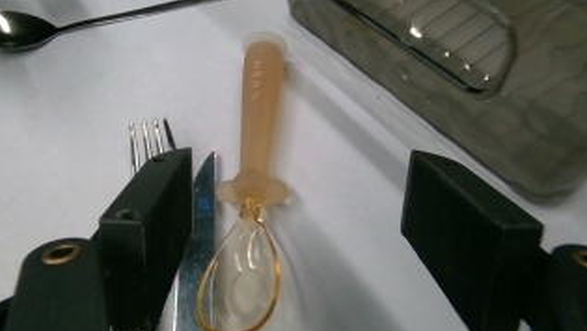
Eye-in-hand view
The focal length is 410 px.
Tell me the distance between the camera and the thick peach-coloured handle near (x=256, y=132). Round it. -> 0.16 m.
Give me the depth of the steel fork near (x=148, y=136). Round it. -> 0.18 m.
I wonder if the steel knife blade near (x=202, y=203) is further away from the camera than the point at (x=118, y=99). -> No.
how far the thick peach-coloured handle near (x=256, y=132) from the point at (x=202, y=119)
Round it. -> 0.04 m.
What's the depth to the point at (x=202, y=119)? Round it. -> 0.18 m.
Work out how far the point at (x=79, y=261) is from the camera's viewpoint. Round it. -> 0.06 m.
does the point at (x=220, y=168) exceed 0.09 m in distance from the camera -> Yes.
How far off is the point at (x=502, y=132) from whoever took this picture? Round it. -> 0.14 m.
